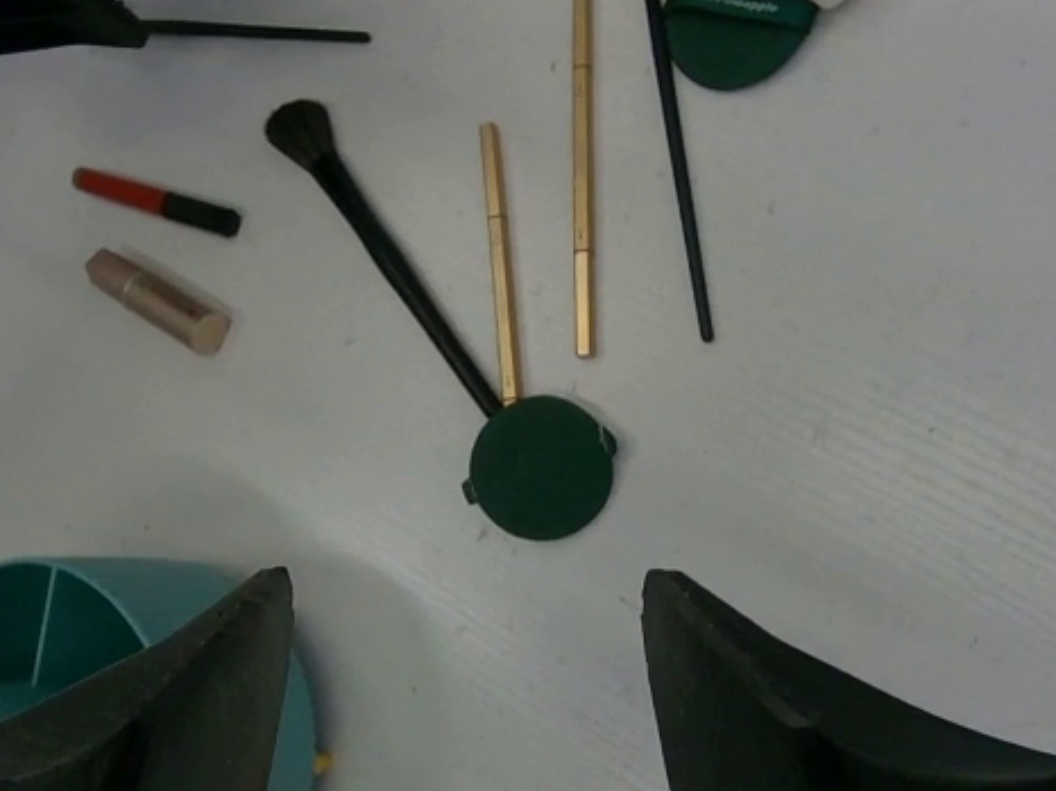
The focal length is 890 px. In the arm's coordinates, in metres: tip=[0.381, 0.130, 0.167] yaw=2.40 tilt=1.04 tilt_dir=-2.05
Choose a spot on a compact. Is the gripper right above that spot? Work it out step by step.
Compact: at (540, 465)
Where the gripper would land: (679, 583)
Gap right in the image ≈ -0.047 m
Gap up in the image ≈ 0.042 m
Image right, in the arm's axes = (cos(yaw), sin(yaw)) = (cos(2.40), sin(2.40)) = (-0.737, 0.675)
Image up, in the arm's axes = (-sin(yaw), cos(yaw)) = (-0.675, -0.737)
Move = gap right × image right + gap up × image up = -0.047 × (-0.737, 0.675) + 0.042 × (-0.675, -0.737) = (0.006, -0.063) m
Goal = tip + move = (0.381, 0.130) + (0.006, -0.063) = (0.387, 0.067) m
Distance to move = √(0.006² + (-0.063)²) = 0.063 m
Lined up (within 0.02 m)? 0.063 ≥ 0.02, so no
